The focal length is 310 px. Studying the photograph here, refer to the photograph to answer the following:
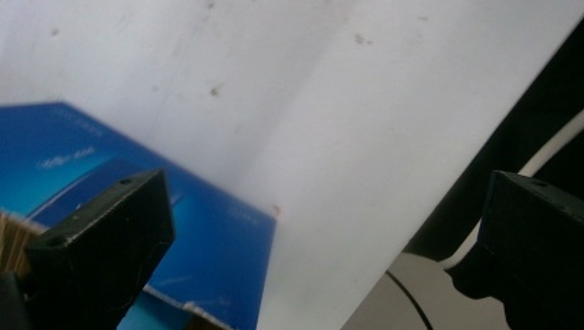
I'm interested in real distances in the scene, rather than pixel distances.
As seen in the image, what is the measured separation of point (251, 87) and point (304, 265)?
0.21 meters

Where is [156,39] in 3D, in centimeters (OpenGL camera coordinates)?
(-12.6, 11.7, -29.3)

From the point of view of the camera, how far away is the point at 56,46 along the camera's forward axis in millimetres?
297

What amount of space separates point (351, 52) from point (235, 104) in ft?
0.39

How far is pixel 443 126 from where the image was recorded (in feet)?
1.01

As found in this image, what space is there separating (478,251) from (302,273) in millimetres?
261

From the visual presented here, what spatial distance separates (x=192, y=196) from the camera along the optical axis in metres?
0.29

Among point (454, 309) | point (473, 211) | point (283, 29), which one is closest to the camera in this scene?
point (283, 29)

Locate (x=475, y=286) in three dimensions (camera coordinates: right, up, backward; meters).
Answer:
(0.276, -0.182, -0.463)

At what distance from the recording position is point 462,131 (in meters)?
0.31

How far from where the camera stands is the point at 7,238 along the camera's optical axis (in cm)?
17.3

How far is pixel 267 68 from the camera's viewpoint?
298 millimetres

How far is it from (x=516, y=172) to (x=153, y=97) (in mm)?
446

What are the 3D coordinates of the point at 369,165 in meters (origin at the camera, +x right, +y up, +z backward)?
(0.080, 0.000, -0.322)

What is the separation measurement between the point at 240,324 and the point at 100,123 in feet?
0.81

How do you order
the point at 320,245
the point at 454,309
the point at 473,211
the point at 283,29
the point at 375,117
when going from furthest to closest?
the point at 454,309
the point at 473,211
the point at 320,245
the point at 375,117
the point at 283,29

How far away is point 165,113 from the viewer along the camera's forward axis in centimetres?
31.2

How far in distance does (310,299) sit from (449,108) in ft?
0.85

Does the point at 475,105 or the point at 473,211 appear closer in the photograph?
the point at 475,105

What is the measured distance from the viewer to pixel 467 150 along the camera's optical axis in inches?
12.43

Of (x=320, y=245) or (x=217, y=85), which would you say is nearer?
(x=217, y=85)

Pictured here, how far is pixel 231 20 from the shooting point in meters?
0.29

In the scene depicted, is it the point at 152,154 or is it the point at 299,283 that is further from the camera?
the point at 299,283
